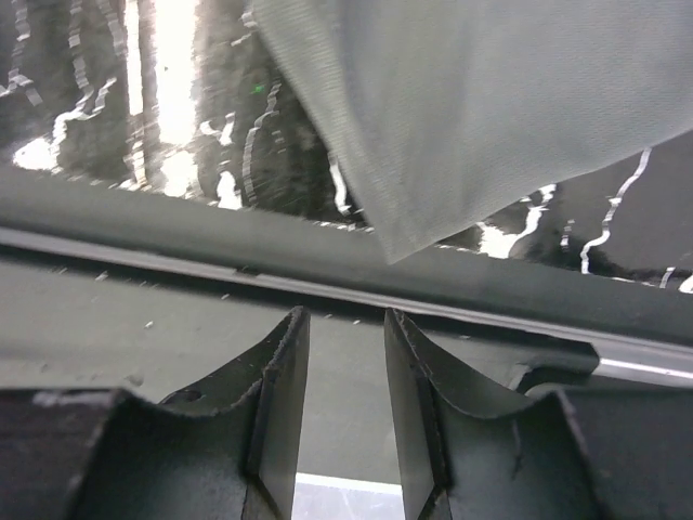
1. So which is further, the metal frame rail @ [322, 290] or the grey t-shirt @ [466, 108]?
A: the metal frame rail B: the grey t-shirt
A: the metal frame rail
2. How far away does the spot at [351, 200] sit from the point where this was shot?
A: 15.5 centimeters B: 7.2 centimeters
A: 15.5 centimeters
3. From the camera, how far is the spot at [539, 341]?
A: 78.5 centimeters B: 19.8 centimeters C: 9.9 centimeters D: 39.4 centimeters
B: 19.8 centimeters
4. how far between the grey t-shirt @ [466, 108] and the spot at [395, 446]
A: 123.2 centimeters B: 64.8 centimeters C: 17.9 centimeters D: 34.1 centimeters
C: 17.9 centimeters
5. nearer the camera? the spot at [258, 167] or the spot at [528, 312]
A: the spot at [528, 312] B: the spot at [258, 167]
B: the spot at [258, 167]
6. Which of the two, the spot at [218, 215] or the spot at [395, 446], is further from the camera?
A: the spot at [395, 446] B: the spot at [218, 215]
A: the spot at [395, 446]
